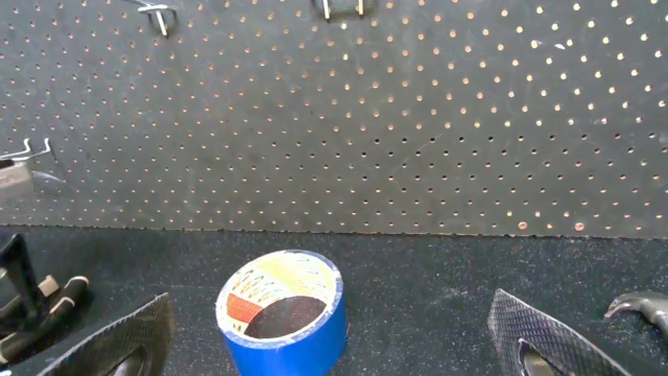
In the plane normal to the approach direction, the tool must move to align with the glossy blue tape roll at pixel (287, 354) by 0.029 meters left and 0.113 meters down.
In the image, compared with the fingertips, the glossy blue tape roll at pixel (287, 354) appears lower.
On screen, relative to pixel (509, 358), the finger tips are higher.
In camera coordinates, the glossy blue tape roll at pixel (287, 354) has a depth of 0.209 meters.
